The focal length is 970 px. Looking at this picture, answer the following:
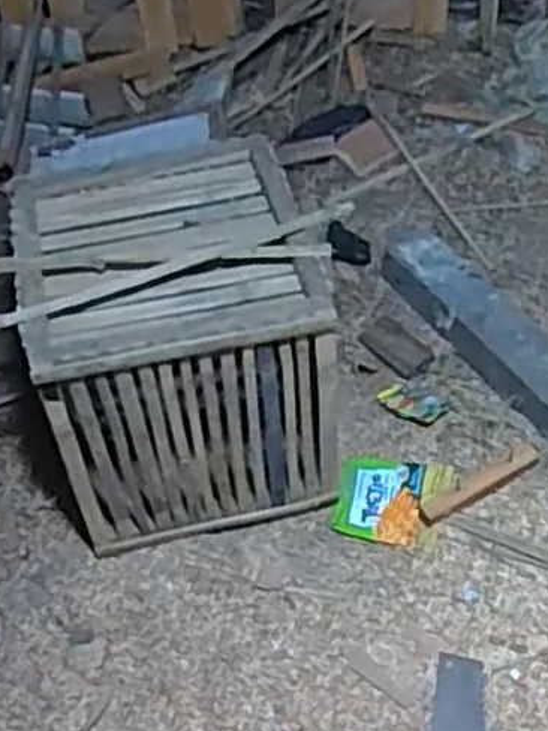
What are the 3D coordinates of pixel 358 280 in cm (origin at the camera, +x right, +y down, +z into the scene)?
(16.3, -15.6, 187.1)

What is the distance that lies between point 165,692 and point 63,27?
1.692 metres

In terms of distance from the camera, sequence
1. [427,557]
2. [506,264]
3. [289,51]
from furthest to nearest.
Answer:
[289,51] → [506,264] → [427,557]

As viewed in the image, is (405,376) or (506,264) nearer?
(405,376)

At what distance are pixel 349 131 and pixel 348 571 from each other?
1.114m

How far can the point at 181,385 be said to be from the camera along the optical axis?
4.354ft

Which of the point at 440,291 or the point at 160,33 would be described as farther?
the point at 160,33

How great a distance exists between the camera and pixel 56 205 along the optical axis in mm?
1510

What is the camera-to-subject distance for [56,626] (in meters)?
1.427

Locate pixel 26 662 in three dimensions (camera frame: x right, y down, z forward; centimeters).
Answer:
(-36.2, 43.6, 139.4)

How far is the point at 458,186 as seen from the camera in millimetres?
2055

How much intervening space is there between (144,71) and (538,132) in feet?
3.114

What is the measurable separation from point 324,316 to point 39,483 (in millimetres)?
594

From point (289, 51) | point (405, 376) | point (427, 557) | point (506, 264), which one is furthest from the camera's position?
point (289, 51)

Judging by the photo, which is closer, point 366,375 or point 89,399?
point 89,399

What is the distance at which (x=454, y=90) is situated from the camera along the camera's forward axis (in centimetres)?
226.3

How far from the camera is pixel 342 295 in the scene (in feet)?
6.081

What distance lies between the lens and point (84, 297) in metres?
1.348

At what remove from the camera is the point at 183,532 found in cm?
150.8

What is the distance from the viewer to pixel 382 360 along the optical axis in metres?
1.736

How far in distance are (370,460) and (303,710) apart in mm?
444

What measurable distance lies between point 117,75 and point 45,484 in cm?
122.1

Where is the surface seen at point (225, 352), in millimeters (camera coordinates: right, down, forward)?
(-63, -13, 1293)
